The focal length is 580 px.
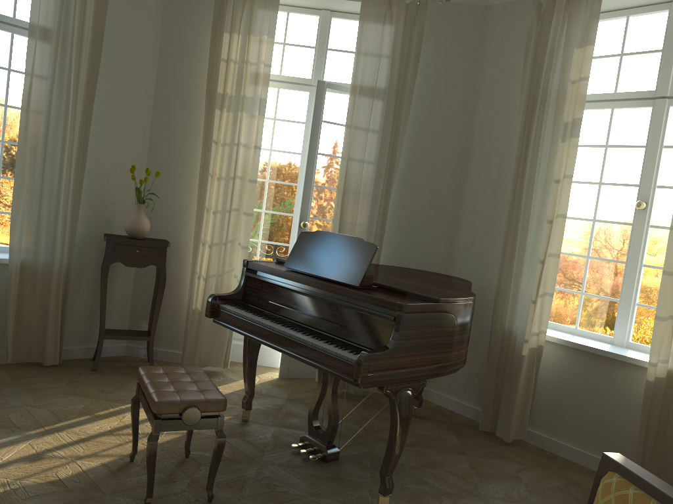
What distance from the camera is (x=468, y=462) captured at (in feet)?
13.0

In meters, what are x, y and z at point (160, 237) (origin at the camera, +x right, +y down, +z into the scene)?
(-1.59, -0.13, 5.29)

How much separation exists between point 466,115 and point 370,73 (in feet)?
3.00

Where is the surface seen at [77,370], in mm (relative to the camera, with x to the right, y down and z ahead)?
(-2115, 970, 4767)

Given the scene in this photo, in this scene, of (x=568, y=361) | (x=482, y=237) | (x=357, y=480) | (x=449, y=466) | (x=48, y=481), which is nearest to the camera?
(x=48, y=481)

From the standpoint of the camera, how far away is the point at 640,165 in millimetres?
4319

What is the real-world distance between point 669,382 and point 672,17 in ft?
8.46

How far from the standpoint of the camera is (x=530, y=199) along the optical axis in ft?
14.6

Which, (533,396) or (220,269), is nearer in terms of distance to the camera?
(533,396)

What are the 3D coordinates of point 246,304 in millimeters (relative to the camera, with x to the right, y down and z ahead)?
(-611, 360, 3968)

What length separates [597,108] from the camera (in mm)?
4559

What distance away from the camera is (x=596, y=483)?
1397 mm

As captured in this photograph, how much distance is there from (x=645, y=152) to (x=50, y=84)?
452cm

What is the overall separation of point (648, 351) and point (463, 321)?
1.77 meters

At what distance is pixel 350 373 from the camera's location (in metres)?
2.93

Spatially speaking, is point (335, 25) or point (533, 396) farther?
point (335, 25)

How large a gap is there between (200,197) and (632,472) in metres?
4.31

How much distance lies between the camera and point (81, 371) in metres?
4.76

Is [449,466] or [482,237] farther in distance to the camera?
[482,237]

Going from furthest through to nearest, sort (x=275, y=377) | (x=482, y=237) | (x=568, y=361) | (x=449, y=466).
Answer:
(x=275, y=377), (x=482, y=237), (x=568, y=361), (x=449, y=466)

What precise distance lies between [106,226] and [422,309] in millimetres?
3237

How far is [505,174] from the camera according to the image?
4794 mm

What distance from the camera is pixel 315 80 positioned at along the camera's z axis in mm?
5408
